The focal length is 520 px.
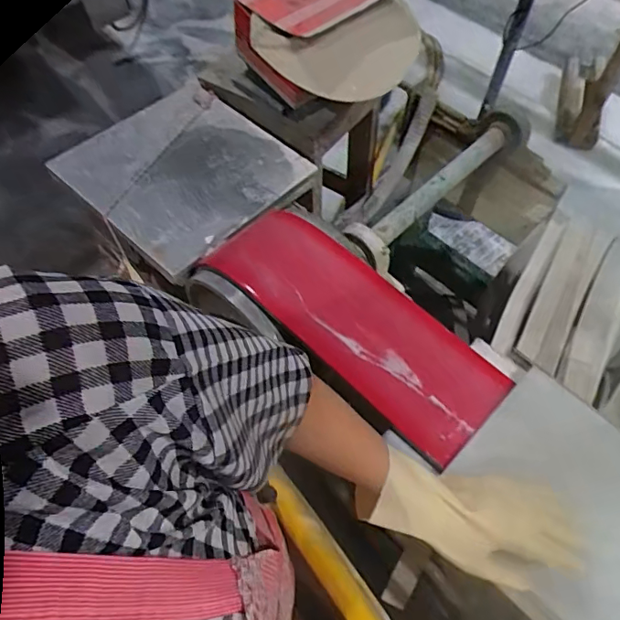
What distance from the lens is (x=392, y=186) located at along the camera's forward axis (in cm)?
127.2

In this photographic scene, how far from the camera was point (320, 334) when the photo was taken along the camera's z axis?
2.109ft

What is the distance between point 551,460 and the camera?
1.751 feet

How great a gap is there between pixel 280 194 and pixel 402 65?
1.315 feet

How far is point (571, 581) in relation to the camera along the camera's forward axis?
1.620ft

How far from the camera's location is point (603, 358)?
2.956ft

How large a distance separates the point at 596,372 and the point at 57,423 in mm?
925

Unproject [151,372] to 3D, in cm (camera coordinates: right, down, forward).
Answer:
(-6.3, 2.5, 20.7)

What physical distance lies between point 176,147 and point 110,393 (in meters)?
0.763

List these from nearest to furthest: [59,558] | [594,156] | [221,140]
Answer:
[59,558], [221,140], [594,156]

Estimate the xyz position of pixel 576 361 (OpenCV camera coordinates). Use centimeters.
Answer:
(45.8, 8.9, 90.0)

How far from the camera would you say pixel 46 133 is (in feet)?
6.164

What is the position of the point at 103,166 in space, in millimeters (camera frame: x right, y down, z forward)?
(-325, -226, 827)

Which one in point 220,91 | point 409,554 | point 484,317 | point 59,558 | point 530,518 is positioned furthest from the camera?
point 484,317

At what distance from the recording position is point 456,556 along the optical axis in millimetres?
453

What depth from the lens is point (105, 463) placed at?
0.636 feet

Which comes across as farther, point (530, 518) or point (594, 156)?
point (594, 156)

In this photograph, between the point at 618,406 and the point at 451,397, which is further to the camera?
the point at 618,406

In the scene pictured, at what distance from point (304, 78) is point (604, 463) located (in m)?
0.789

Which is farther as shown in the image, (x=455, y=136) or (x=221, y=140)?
(x=455, y=136)

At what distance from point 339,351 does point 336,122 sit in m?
0.588

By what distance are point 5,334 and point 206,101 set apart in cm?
83.8

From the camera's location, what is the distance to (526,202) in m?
1.121
